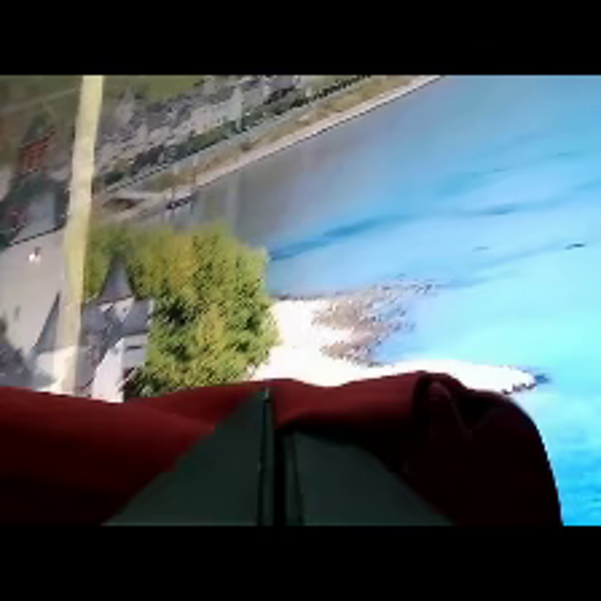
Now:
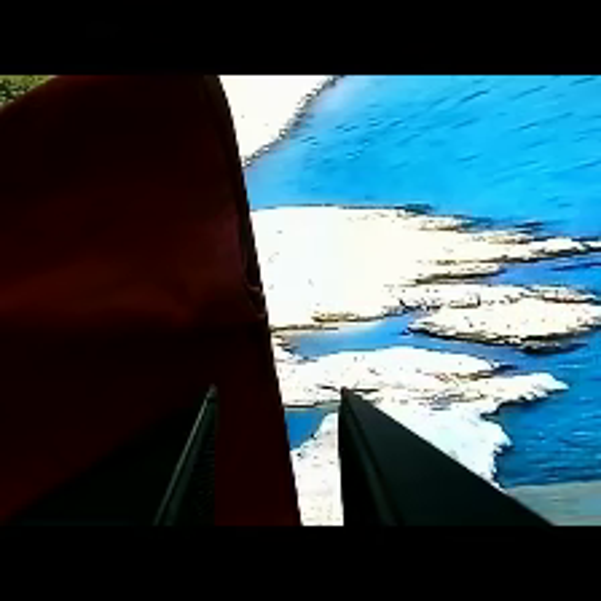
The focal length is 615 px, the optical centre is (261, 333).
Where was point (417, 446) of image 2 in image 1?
on the gripper
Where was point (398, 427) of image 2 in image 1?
on the gripper
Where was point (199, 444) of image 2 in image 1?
on the gripper
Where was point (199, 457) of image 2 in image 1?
on the gripper
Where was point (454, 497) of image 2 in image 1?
on the gripper
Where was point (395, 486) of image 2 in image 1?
on the gripper
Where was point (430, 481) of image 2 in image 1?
on the gripper
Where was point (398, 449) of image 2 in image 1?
on the gripper
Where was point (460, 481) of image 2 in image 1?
on the gripper
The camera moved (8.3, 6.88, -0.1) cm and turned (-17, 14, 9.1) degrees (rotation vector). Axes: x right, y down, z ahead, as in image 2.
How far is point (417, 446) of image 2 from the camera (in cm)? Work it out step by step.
In image 1: it moves with the camera, so can't triangulate
Depth by eye ≈ 12.8 cm
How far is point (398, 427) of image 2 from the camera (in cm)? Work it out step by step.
In image 1: it moves with the camera, so can't triangulate
Depth by eye ≈ 13.8 cm
